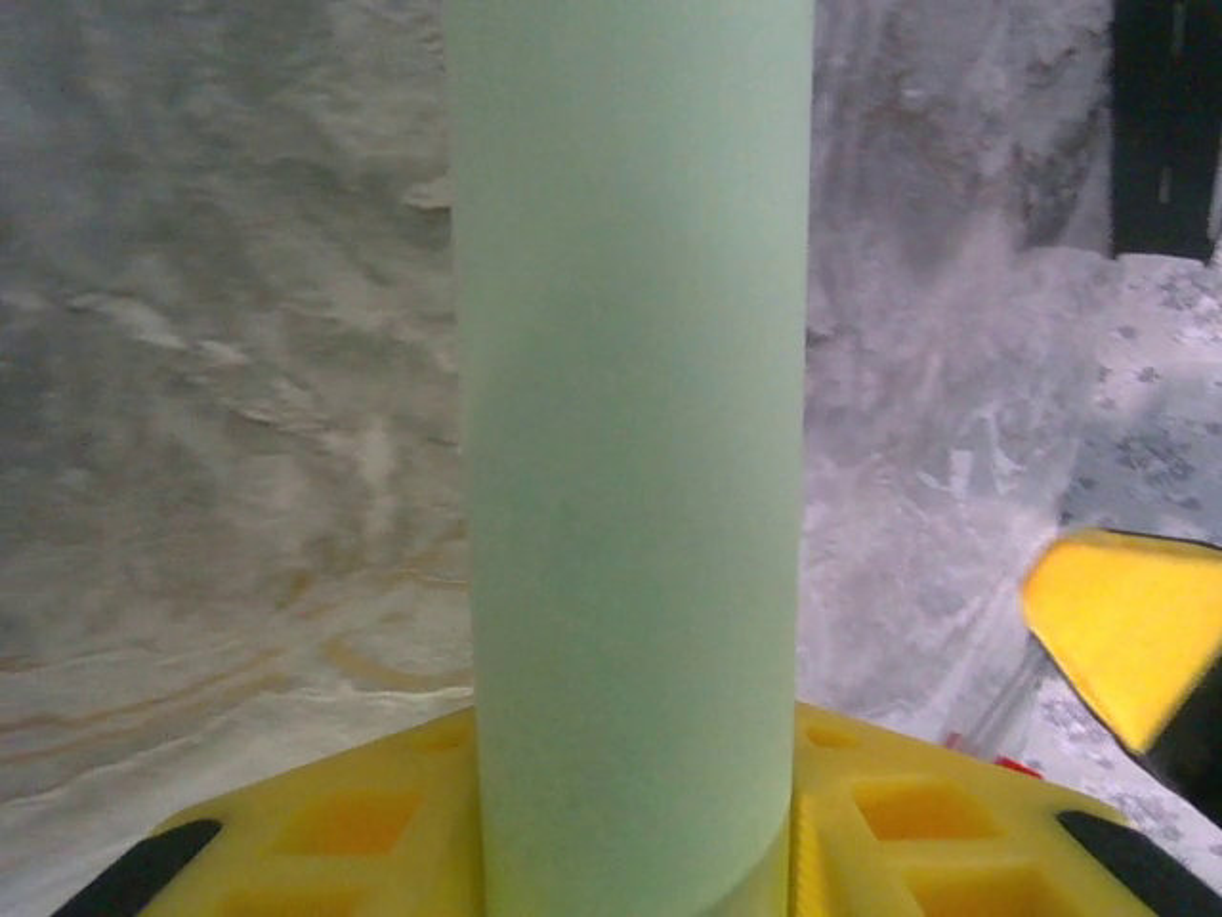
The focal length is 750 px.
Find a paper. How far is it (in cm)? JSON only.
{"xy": [631, 383], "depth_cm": 5.0}
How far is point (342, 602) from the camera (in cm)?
10.3
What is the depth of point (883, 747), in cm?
7.5
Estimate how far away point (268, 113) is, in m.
0.08
